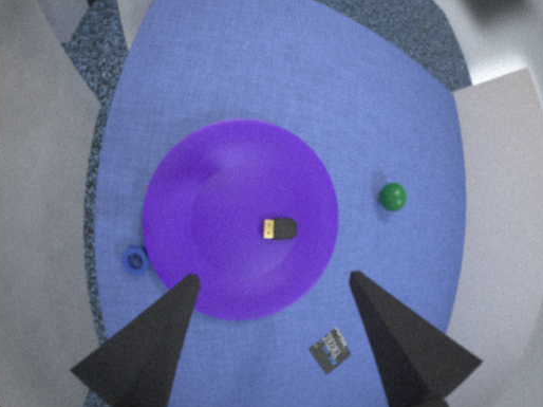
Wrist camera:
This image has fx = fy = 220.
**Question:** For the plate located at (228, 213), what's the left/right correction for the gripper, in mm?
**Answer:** Should be 45 millimetres left.

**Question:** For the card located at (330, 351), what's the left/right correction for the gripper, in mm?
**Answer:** Should be 83 millimetres right.

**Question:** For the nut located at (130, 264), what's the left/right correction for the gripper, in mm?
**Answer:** Should be 136 millimetres left.

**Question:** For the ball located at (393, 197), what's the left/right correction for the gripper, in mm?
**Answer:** Should be 165 millimetres right.

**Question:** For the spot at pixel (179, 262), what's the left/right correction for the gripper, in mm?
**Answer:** Should be 89 millimetres left.

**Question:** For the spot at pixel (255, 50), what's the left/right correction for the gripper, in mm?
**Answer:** Should be 22 millimetres left.

